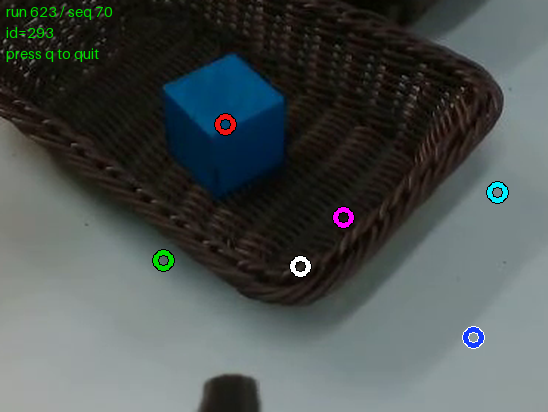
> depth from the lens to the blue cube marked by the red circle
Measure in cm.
47.1 cm
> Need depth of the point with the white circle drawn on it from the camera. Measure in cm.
41.4 cm
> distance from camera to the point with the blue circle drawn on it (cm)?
46.2 cm
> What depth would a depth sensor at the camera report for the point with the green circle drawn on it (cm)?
49.1 cm
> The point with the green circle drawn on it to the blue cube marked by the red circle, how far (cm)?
8.3 cm
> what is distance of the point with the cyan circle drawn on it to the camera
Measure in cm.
52.6 cm
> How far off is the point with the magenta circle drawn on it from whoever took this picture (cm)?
49.7 cm
